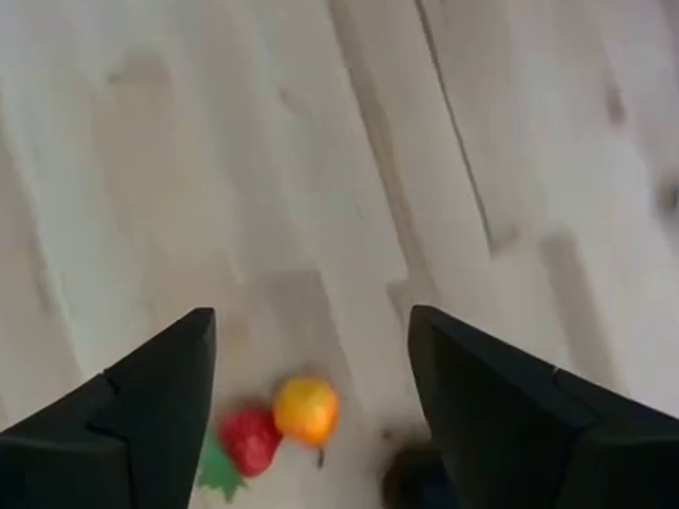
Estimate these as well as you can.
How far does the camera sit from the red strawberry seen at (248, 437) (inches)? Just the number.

9.3

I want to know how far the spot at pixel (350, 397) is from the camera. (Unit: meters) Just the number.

0.266

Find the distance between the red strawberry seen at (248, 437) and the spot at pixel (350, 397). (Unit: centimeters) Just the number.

5.7

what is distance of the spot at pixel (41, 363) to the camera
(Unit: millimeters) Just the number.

247

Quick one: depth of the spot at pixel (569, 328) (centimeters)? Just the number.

27.9

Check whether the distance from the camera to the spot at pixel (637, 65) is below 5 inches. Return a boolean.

False

